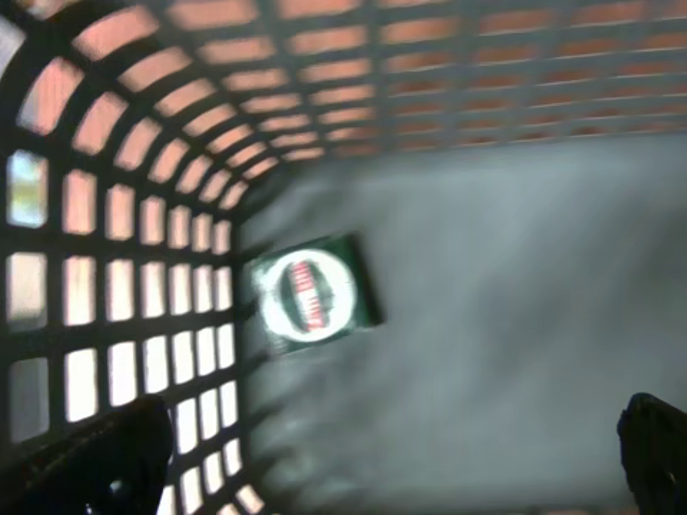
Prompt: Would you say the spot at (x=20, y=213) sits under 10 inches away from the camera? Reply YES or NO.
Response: YES

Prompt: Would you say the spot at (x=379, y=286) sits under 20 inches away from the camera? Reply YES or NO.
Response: YES

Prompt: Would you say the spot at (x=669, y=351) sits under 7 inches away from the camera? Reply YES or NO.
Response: NO

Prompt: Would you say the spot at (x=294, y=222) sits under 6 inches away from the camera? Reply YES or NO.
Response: NO

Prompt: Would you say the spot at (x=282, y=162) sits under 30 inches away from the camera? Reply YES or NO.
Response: YES

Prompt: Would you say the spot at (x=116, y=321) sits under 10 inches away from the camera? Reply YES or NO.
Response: YES

